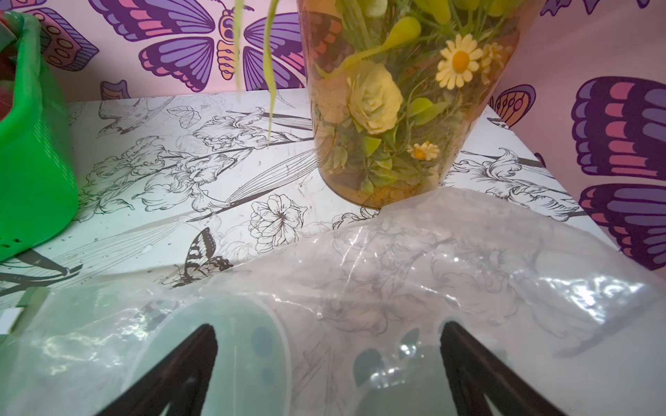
the green basket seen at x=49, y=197 relative to the jaws, all three axes please
Roughly is fine. Spell it out.
Left two hundred thirty-six millimetres, then up five millimetres, then forward one hundred fourteen millimetres.
